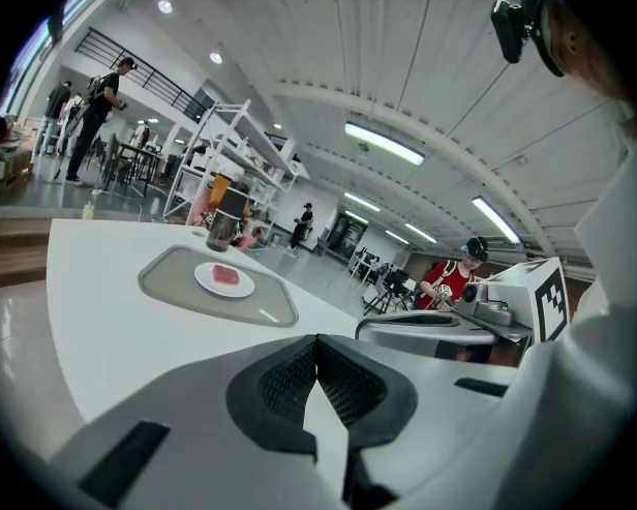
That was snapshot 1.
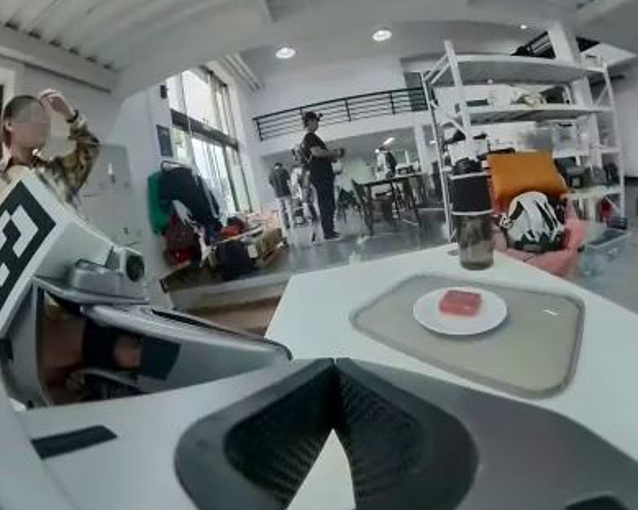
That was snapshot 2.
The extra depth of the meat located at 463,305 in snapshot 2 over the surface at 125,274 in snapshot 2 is 0.7 ft.
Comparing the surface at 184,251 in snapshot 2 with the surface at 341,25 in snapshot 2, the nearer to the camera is the surface at 341,25 in snapshot 2.
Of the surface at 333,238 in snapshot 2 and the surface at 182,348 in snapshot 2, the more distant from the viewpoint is the surface at 333,238 in snapshot 2.
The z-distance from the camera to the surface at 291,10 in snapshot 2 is 5.6 ft.
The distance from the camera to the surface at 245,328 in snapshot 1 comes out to 0.9 ft.
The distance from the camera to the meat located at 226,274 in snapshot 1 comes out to 1.2 ft.
